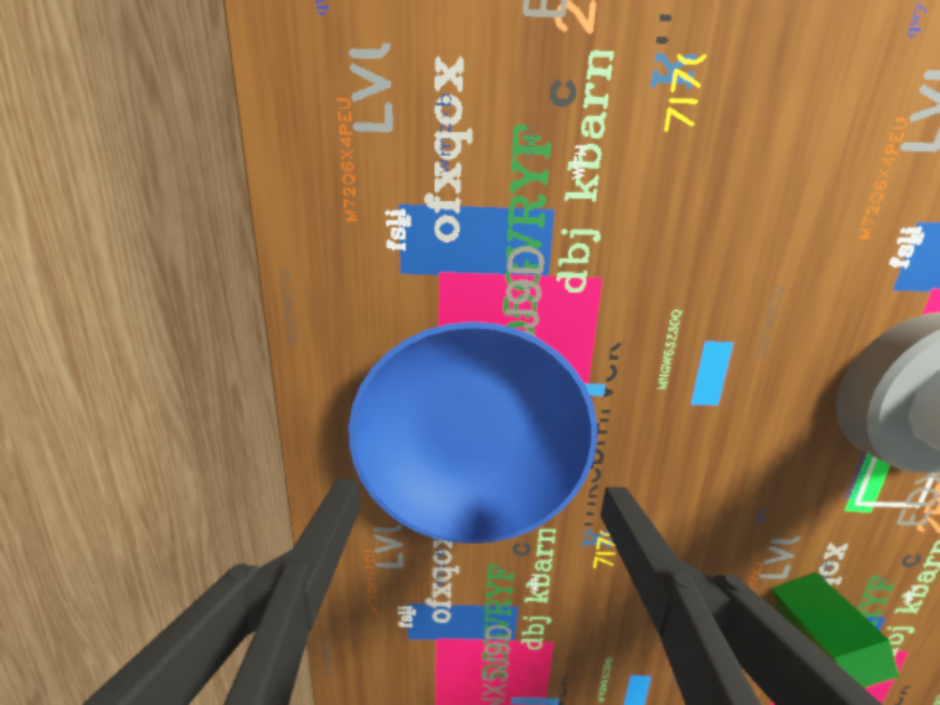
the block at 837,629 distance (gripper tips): 0.250 m
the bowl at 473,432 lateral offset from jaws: Left 0.002 m
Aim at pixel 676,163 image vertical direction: Up
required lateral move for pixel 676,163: Right
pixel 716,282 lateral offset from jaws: Right 0.127 m
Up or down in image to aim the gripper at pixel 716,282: Up
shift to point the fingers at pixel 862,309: Right 0.210 m / up 0.066 m
